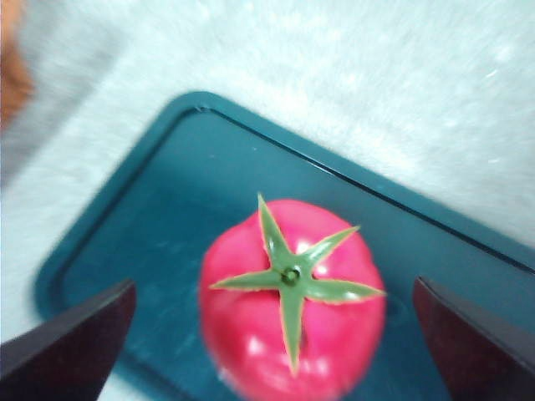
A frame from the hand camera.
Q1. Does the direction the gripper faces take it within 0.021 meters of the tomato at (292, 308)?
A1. yes

